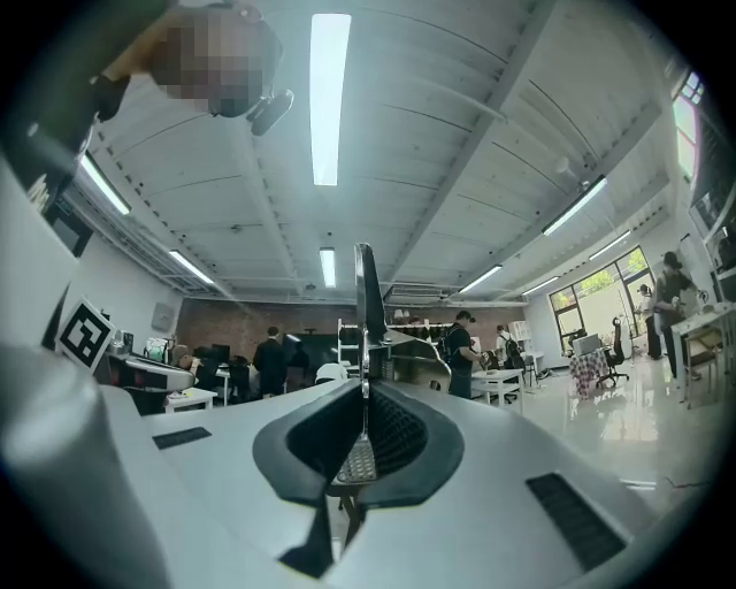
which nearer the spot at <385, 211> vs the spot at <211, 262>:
the spot at <385, 211>
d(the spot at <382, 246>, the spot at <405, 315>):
1.81 m
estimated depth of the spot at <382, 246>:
2.83 m
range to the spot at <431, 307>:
4.72 m
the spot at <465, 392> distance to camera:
2.05 m
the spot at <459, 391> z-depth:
2.04 m
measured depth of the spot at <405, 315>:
3.92 m
